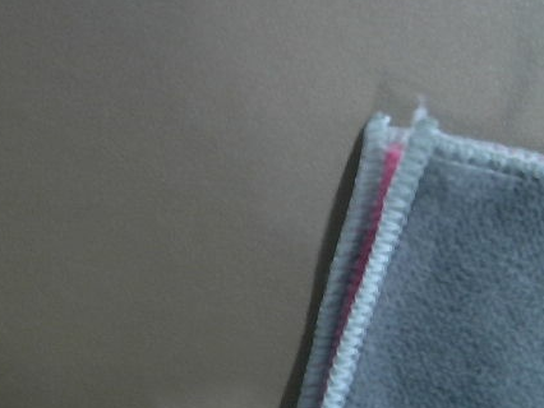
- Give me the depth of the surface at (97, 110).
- 15 centimeters.
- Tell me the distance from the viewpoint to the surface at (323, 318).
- It's about 16 centimeters away.
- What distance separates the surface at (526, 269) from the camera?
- Roughly 16 centimeters.
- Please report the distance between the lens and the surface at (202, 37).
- About 15 centimeters.
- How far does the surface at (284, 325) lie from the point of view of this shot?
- I'd say 16 centimeters.
